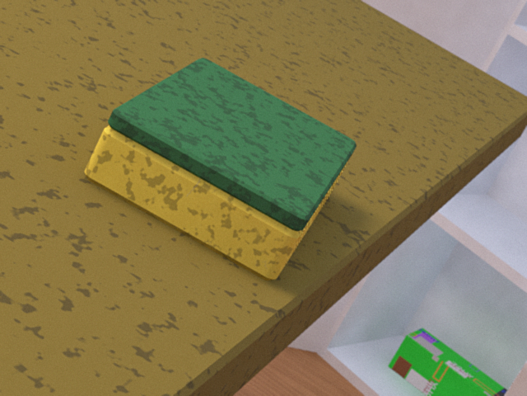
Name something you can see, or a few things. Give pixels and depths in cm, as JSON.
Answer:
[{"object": "sponge", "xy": [221, 164], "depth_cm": 39.8}]

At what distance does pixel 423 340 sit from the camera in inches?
82.73

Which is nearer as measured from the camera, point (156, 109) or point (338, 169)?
point (156, 109)

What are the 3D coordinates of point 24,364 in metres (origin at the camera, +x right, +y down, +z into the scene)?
(-0.056, 0.039, 0.295)

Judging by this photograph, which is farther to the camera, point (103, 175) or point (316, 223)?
point (316, 223)

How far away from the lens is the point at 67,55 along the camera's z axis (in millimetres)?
506

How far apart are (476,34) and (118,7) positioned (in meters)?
1.317

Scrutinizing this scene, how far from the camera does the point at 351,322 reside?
2.071 meters

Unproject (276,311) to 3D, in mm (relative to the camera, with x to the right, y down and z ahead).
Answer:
(4, 35, 385)

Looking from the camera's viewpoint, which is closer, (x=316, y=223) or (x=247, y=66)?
(x=316, y=223)

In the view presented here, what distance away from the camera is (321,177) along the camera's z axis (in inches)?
17.06

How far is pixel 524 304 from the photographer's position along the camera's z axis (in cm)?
211.5

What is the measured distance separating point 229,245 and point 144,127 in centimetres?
4.6

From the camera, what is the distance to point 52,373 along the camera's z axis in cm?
29.7

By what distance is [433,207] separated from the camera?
623 millimetres

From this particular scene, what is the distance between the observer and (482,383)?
2.059 metres

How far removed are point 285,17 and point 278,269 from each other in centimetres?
38.1

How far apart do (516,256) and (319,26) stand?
3.975ft
